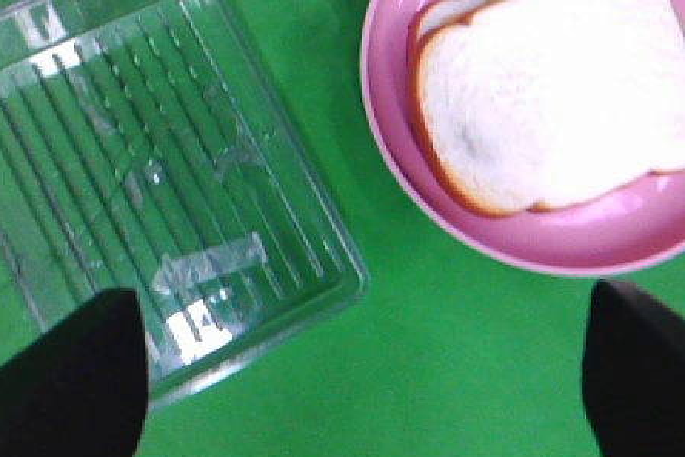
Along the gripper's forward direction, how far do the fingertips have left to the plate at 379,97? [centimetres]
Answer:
25.5 cm.
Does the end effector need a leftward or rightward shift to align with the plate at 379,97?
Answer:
Right.
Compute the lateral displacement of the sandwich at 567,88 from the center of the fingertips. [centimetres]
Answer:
Right by 9.9 cm.
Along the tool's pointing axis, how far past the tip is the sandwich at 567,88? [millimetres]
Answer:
238 mm.
